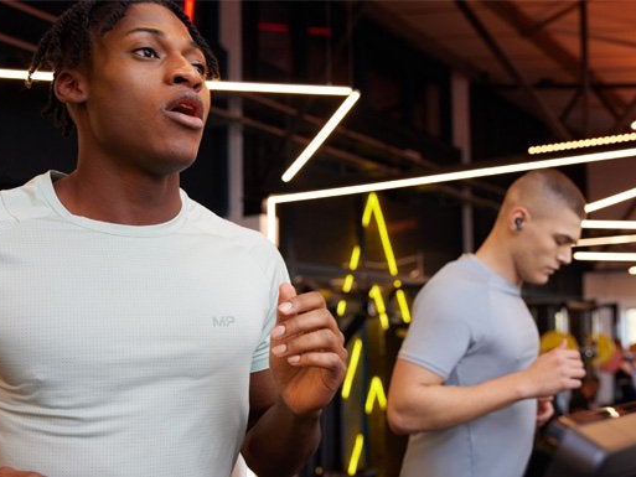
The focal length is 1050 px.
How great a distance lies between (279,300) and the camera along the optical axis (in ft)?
4.12

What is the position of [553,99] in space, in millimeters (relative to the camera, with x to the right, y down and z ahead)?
(2967, -1749, 13209)

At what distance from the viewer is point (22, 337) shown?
4.13 ft

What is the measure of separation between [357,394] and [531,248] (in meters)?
6.60

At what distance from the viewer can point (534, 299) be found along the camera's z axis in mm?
14895

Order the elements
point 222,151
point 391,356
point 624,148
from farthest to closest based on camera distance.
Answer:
point 222,151 → point 391,356 → point 624,148

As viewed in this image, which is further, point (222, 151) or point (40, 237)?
point (222, 151)

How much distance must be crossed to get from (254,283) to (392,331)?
19.9 ft

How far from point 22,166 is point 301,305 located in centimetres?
546

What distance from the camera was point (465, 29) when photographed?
10.7 m

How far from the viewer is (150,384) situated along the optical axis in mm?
1288

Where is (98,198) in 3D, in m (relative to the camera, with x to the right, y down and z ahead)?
(-0.29, -0.05, 1.39)

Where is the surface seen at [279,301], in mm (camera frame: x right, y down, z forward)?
(-46, 75, 1256)

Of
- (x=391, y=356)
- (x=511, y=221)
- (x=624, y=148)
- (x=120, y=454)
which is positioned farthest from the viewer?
(x=391, y=356)

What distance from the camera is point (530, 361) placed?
2.54 meters

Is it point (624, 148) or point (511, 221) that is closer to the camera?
point (511, 221)

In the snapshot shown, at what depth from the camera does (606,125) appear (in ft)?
50.4

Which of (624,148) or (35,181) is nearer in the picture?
(35,181)

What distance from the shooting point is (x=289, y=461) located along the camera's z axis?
1438mm

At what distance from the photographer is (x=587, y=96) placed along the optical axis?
7636 mm

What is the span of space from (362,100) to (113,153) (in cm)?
860

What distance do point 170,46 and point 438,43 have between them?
1025 centimetres

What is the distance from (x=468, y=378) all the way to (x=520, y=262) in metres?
0.35
